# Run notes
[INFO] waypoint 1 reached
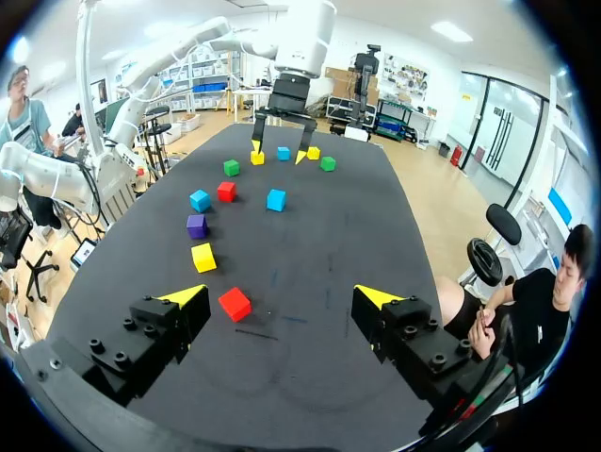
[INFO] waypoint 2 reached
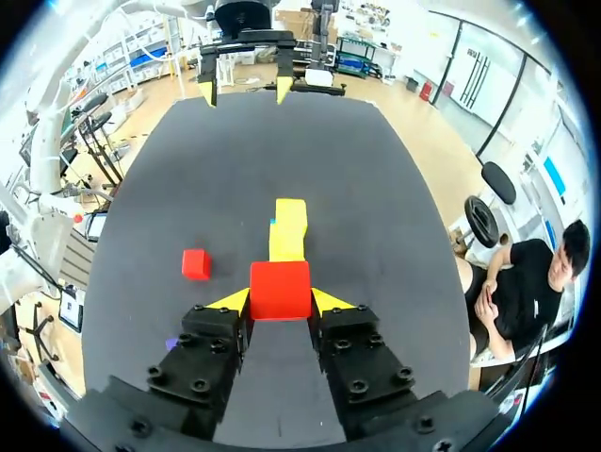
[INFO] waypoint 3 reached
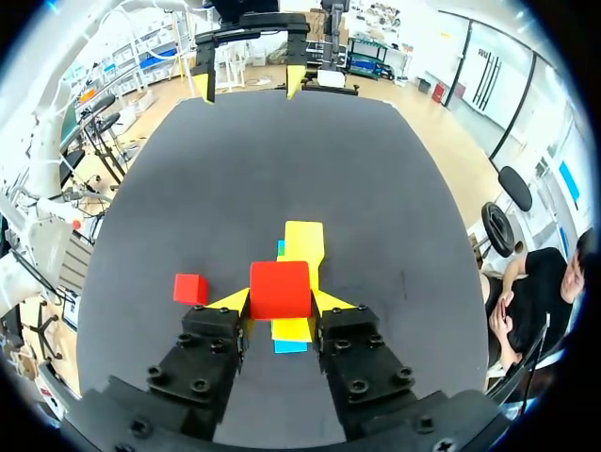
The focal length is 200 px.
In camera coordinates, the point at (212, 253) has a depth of 22.9 centimetres.
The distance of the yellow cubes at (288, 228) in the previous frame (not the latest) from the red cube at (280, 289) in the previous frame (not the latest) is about 9.5 centimetres.
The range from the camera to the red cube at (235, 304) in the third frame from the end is 22.2 centimetres.
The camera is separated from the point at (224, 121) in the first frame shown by 312.8 centimetres.
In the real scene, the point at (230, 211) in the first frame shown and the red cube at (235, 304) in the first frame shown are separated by 21.2 centimetres, point to point.
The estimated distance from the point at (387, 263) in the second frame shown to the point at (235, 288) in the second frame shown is 22.0 centimetres.
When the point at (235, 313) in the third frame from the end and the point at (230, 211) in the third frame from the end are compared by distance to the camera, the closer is the point at (235, 313) in the third frame from the end.
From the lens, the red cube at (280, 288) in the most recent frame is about 9.4 centimetres away.
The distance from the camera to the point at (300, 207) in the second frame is 20.2 centimetres.
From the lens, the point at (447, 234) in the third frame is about 26.9 centimetres away.
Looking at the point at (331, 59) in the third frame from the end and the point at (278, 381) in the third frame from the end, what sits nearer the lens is the point at (278, 381) in the third frame from the end.
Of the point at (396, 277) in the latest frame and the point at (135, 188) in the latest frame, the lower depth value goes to the point at (396, 277) in the latest frame.
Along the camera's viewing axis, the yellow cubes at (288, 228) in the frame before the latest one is 18.7 centimetres out.
